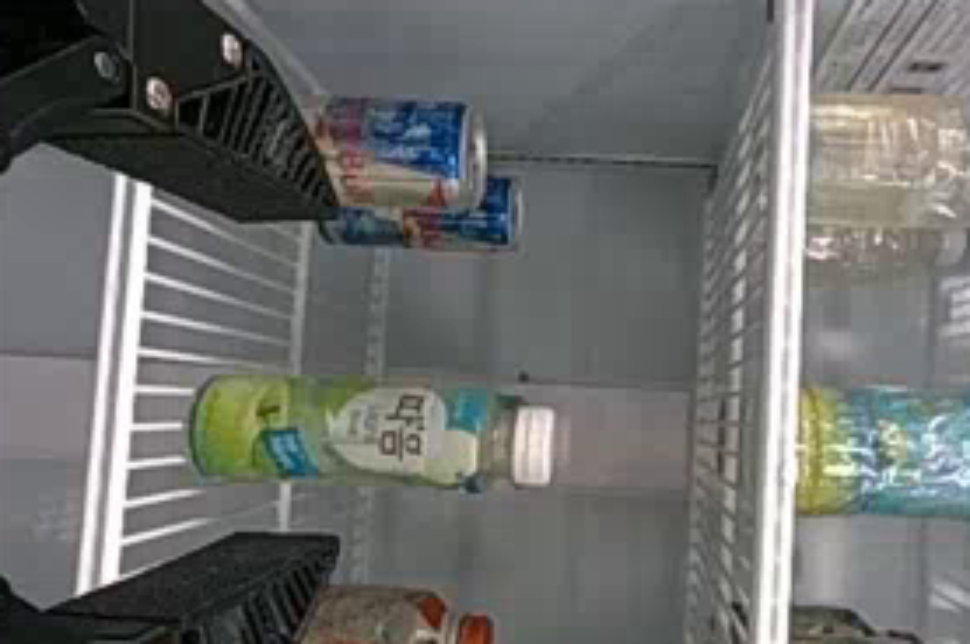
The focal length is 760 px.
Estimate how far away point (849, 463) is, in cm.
34.8
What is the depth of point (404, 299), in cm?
67.2
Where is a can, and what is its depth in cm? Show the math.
Location: (400, 148)
Edges: (400, 103), (400, 208)
Span in the image = 208 - 103 = 105 px
Real span ≈ 5.0 cm
Depth = focal length × real span / span in the image = 760 × 5.0 / 105 = 36.2 cm
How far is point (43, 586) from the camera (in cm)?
67.8
